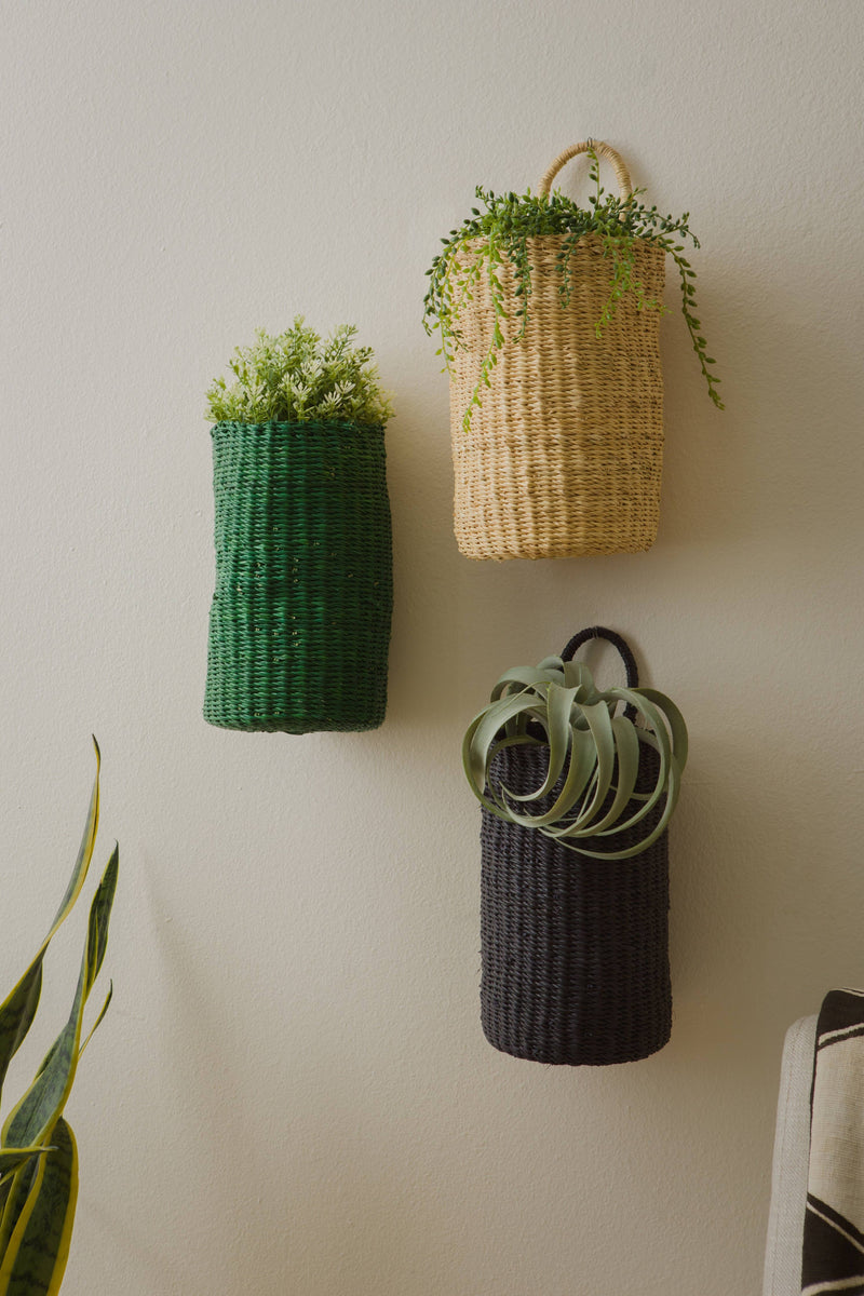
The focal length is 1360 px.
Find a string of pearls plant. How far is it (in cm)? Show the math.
Position in the image: (569, 225)
Edges: (429, 279), (699, 245)
Size in the image = √((699 − 429)² + (279 − 245)²) = 272 px
Actual size ≈ 25.6 cm
Depth = focal length × actual size ÷ size in the image = 1360 × 25.6 ÷ 272 = 128.0 cm
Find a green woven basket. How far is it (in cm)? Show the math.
Position in the image: (299, 578)
Edges: (297, 731), (305, 422)
Size in the image = √((305 − 297)² + (731 − 422)²) = 309 px
Actual size ≈ 30.7 cm
Depth = focal length × actual size ÷ size in the image = 1360 × 30.7 ÷ 309 = 135.1 cm
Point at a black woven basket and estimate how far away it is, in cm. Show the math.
Position in the image: (574, 929)
Edges: (570, 642), (578, 1065)
Size in the image = √((578 − 570)² + (1065 − 642)²) = 423 px
Actual size ≈ 40.3 cm
Depth = focal length × actual size ÷ size in the image = 1360 × 40.3 ÷ 423 = 129.6 cm
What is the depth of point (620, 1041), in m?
1.29
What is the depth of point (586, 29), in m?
1.42
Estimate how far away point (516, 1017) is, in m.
1.30
